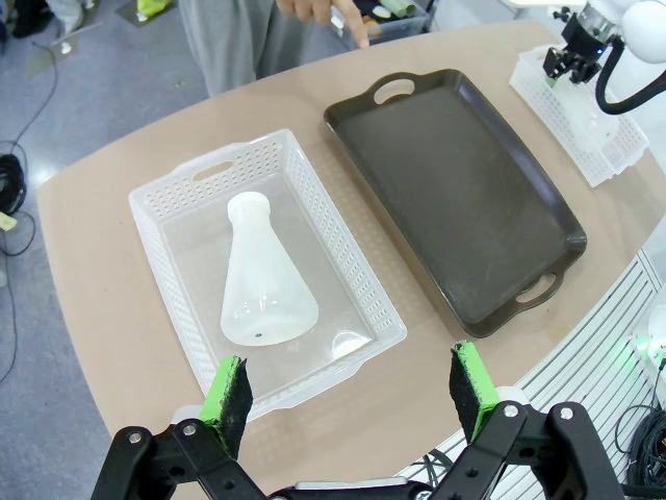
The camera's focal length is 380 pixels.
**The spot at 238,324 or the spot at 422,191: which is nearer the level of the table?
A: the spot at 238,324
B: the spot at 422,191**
B

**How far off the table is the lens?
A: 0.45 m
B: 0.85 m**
A

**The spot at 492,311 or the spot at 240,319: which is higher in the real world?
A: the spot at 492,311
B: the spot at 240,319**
B

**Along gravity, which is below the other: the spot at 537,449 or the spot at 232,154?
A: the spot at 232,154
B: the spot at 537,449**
A

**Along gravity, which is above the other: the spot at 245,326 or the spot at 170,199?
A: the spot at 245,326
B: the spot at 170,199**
A

